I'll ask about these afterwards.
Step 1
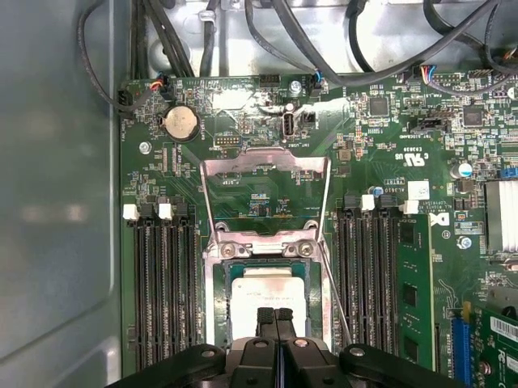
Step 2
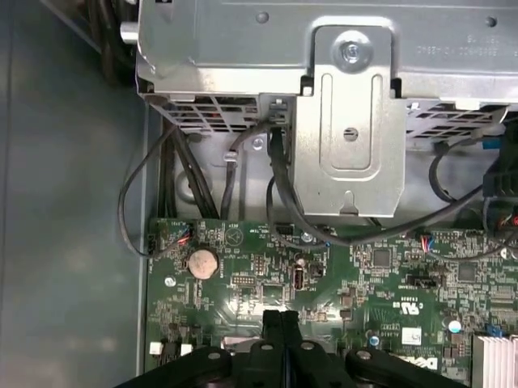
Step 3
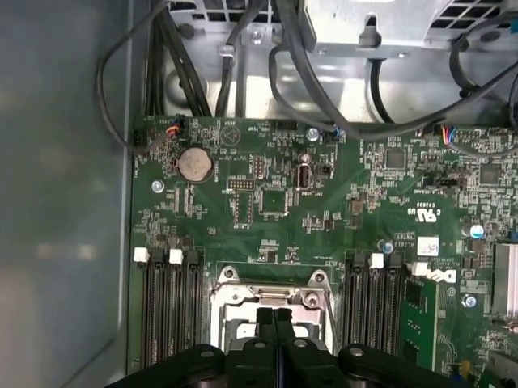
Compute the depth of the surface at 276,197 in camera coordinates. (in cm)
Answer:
20 centimeters.
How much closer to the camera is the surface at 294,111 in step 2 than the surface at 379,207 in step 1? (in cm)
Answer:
4 centimeters.
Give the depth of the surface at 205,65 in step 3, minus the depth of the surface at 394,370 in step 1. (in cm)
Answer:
12 centimeters.
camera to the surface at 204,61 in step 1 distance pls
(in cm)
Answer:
21 centimeters.
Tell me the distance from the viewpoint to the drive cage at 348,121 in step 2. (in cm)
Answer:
14 centimeters.
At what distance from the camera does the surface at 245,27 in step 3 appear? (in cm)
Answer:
20 centimeters.
